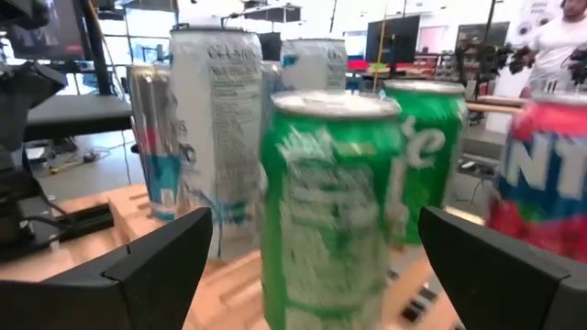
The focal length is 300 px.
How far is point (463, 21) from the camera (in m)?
3.645
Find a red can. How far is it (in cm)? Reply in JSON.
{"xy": [538, 201], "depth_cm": 15.9}
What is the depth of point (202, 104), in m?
0.173
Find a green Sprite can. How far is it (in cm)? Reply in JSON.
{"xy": [333, 140], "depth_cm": 11.0}
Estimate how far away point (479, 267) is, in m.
0.078
